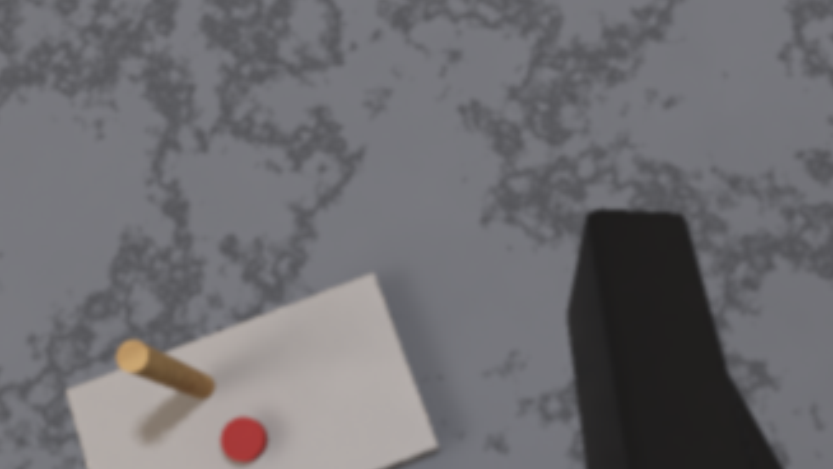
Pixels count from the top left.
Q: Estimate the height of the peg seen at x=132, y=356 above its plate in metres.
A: 0.061
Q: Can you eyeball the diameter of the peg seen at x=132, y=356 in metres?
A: 0.006
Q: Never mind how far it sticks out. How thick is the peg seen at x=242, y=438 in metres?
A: 0.010
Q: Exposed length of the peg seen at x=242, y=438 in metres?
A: 0.006
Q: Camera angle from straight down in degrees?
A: 13
